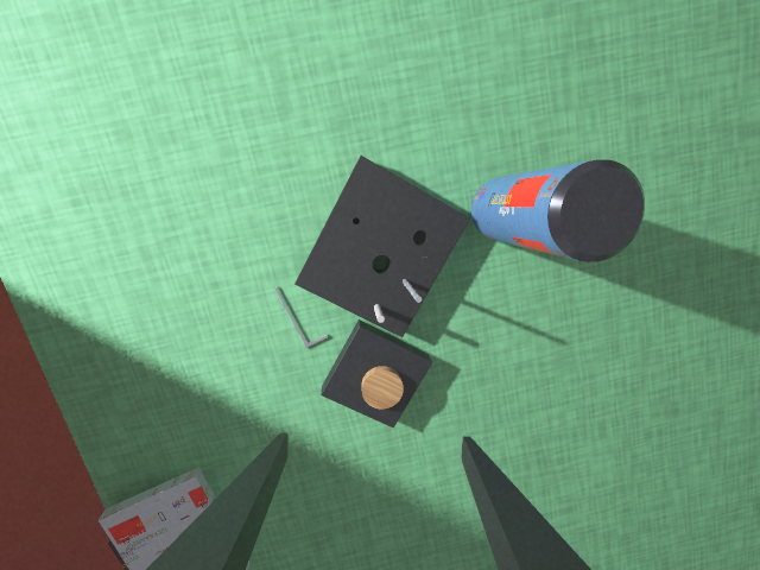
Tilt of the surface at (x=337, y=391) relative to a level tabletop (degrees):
0°
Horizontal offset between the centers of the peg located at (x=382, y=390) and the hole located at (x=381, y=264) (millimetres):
105 millimetres
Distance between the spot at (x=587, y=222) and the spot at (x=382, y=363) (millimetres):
194 millimetres
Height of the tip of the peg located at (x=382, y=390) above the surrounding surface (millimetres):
9 millimetres
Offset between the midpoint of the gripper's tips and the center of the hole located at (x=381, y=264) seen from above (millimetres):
44 millimetres
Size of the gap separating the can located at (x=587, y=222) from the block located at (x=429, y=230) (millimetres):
6 millimetres
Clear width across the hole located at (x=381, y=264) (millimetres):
15 millimetres
